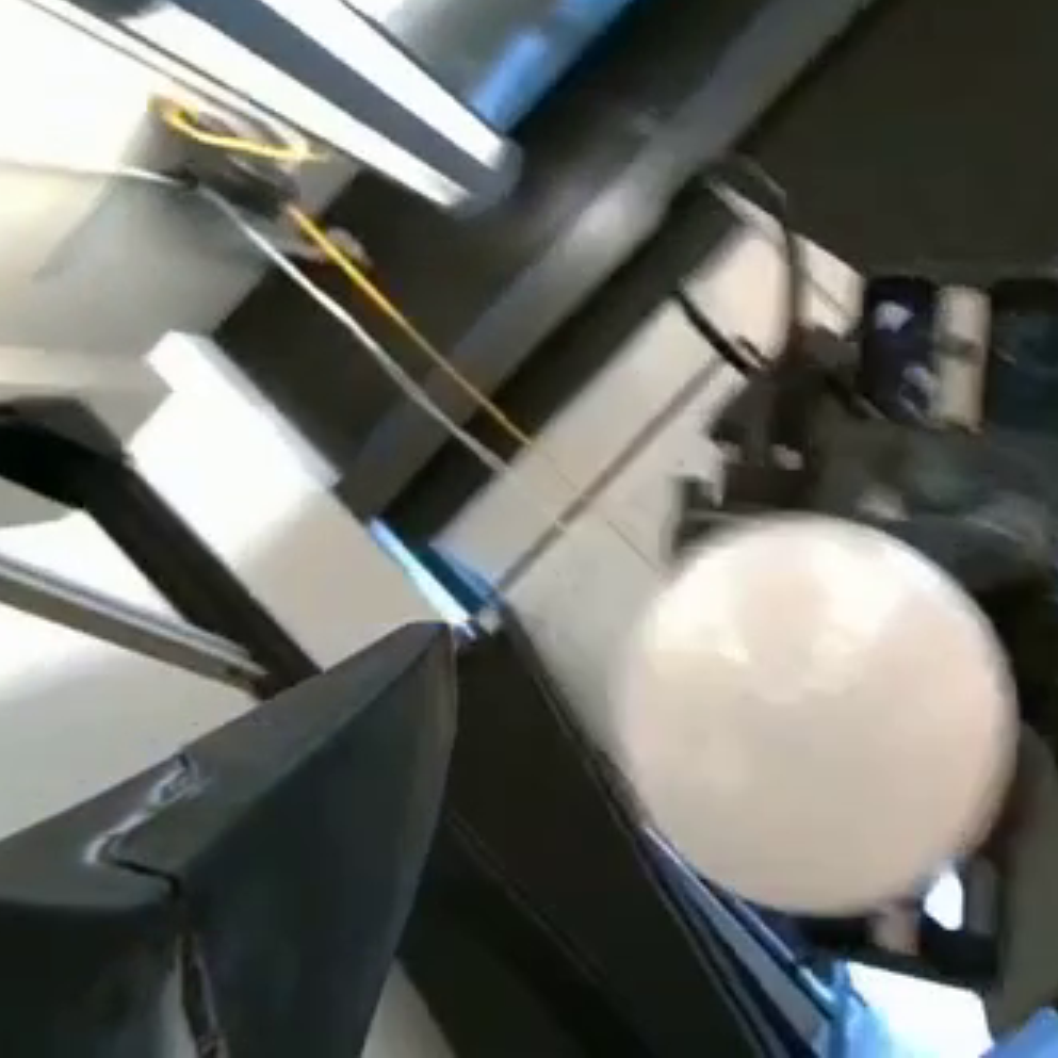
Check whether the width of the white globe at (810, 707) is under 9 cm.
yep
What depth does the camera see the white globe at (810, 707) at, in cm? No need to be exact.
14 cm
